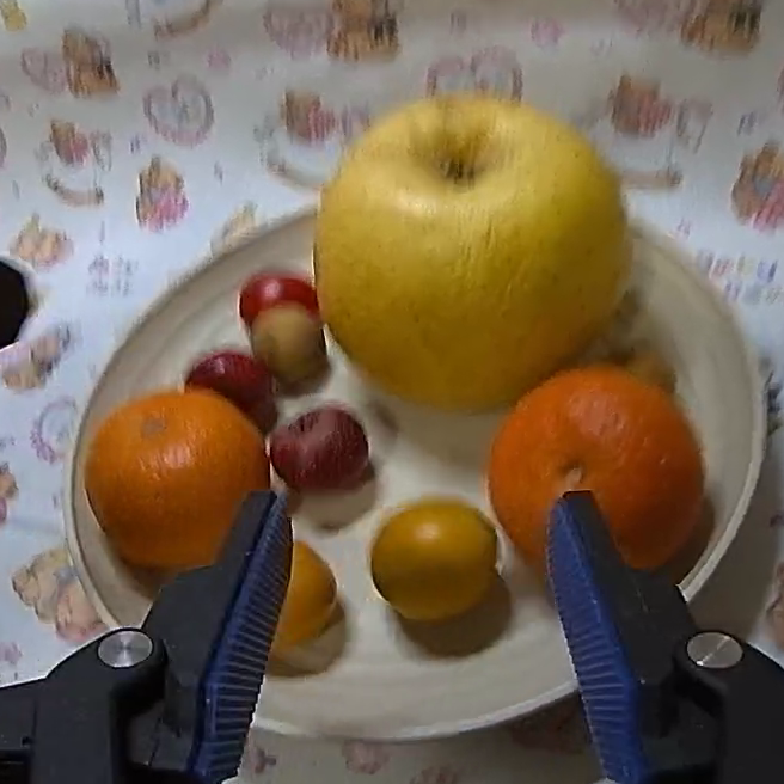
Is the small yellow-orange fruit at column 433, row 557 skinnier than 70 mm?
(1) Yes
(2) No
Answer: 1
Look at the small yellow-orange fruit at column 433, row 557: is the round cream plate at column 733, row 470 to its left or its right in the photo?
(1) left
(2) right
Answer: 2
Compared to the big yellow apple, is the round cream plate at column 733, row 470 more to the left or to the right in this photo?
(1) right
(2) left
Answer: 1
